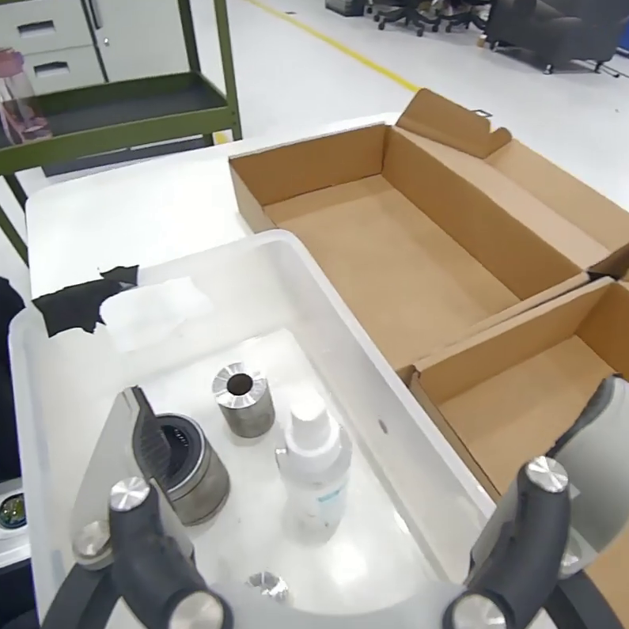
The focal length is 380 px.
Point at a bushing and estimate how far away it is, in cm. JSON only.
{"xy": [243, 400], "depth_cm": 25.6}
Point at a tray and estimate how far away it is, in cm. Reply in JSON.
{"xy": [24, 370], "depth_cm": 21.4}
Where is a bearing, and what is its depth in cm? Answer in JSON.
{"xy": [199, 478], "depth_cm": 21.7}
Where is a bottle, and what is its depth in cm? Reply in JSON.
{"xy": [313, 467], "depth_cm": 17.7}
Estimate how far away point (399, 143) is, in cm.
45.9
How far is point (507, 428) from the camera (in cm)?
30.3
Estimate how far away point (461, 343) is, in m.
0.269
